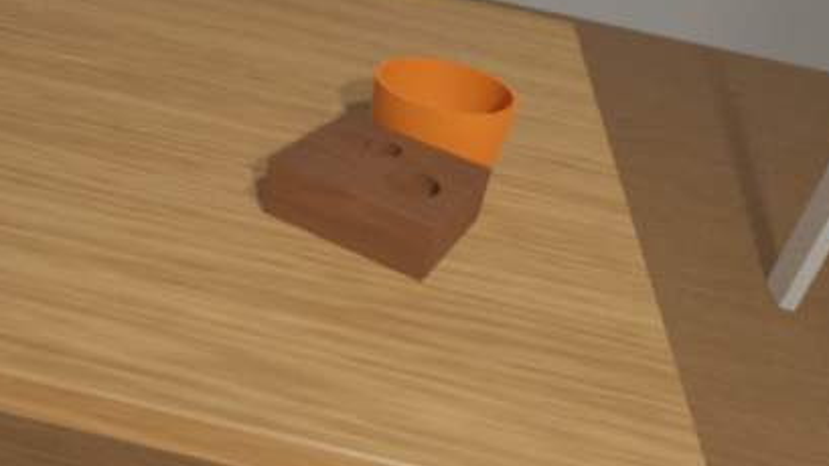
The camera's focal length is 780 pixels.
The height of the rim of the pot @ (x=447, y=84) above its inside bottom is 6 centimetres.
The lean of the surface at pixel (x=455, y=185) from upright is 89 degrees.
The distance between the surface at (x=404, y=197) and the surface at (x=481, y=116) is 12 centimetres.
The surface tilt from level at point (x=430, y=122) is 89 degrees.
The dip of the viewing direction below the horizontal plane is 31 degrees.
